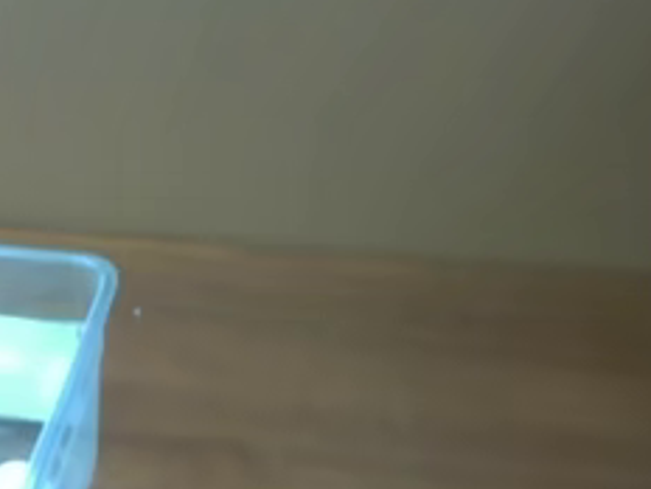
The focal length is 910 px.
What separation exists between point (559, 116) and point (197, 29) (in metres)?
0.242

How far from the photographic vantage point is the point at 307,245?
652mm

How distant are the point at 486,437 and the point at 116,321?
0.730ft

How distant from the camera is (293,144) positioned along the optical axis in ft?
2.028

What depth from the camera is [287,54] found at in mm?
590

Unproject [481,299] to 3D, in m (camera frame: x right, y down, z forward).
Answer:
(0.100, 0.036, 0.606)

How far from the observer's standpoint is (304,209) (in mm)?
641

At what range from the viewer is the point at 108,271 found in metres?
0.387

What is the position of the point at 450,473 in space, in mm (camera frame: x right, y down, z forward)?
(59, 111, 444)

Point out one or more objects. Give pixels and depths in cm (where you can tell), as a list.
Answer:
- pale wall (245, 12): 57.6 cm
- spoon container (82, 392)

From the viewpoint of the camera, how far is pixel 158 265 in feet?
1.978

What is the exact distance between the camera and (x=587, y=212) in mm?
652

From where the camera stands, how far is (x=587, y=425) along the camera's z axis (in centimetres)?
49.5

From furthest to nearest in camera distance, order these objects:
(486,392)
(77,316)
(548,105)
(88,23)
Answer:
1. (548,105)
2. (88,23)
3. (486,392)
4. (77,316)

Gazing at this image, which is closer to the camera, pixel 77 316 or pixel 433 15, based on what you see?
pixel 77 316

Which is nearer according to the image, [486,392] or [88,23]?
[486,392]

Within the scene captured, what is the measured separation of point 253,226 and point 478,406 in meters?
0.222

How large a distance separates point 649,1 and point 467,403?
0.278 m
